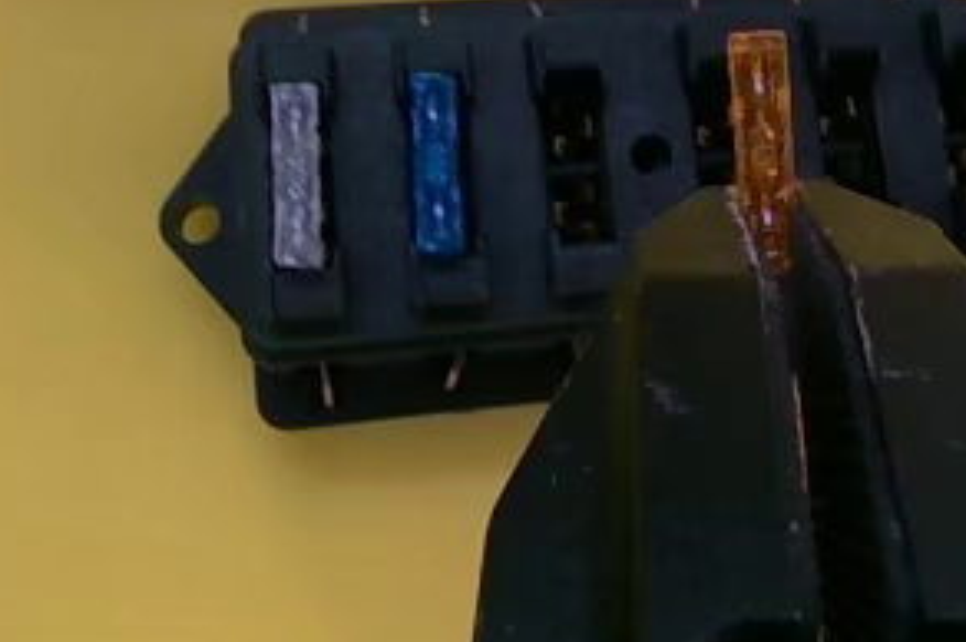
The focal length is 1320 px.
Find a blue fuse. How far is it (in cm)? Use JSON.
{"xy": [438, 160], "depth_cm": 14.1}
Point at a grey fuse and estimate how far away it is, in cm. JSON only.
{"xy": [292, 173], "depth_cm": 13.8}
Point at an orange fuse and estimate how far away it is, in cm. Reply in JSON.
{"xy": [755, 97], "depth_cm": 10.9}
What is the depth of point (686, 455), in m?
0.06
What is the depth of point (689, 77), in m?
0.15
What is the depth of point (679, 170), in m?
0.15
